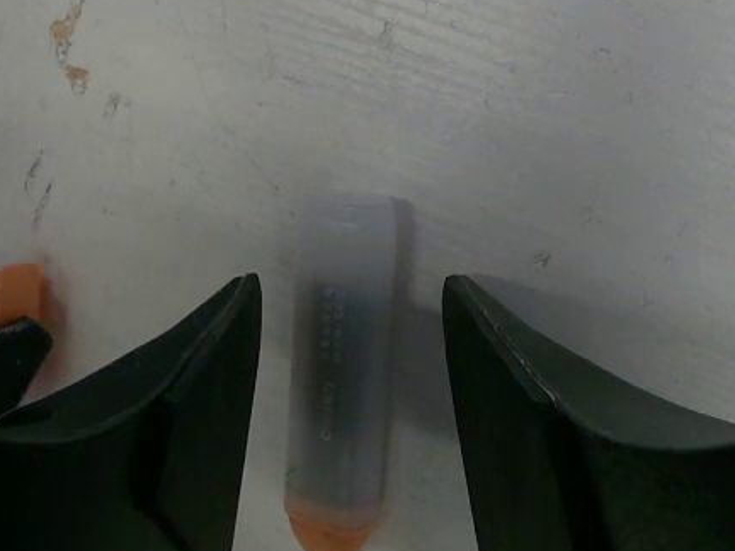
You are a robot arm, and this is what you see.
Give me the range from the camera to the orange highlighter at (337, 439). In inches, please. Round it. 6 inches.
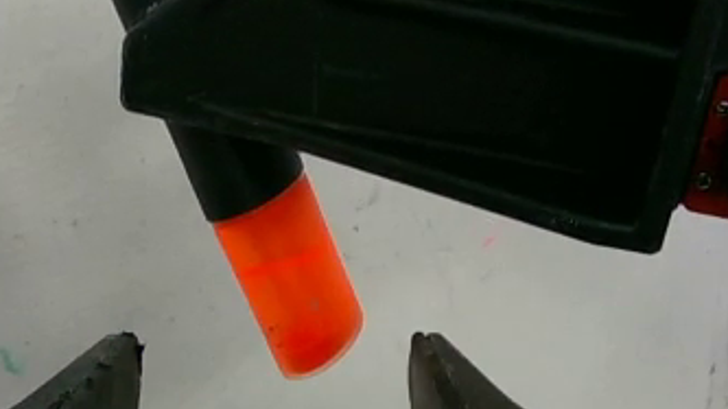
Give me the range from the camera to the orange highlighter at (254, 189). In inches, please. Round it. 5 inches.
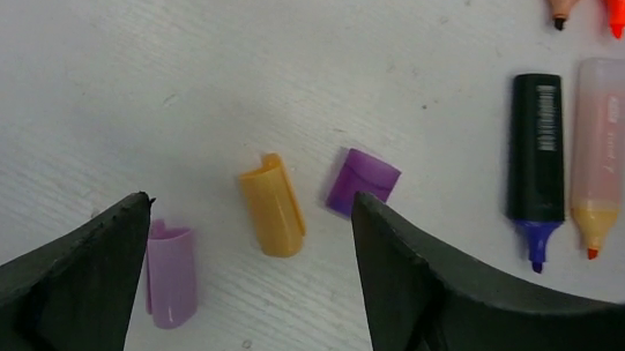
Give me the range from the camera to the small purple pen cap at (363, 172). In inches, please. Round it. 8 inches.
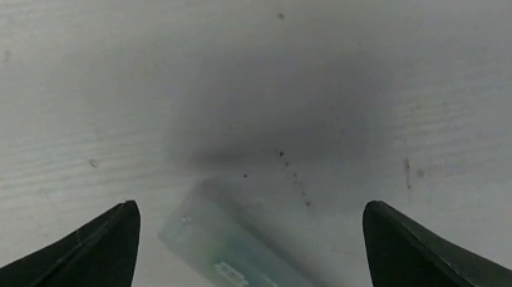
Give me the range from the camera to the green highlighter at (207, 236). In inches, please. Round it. 7 inches.
